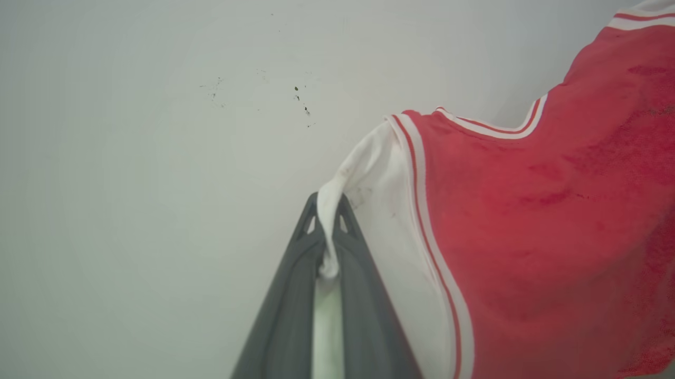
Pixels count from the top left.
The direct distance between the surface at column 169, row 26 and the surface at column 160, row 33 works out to 0.010 metres.
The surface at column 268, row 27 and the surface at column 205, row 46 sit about 0.059 metres from each other.
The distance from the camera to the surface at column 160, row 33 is 0.219 metres.
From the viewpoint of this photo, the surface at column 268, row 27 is 0.237 metres away.
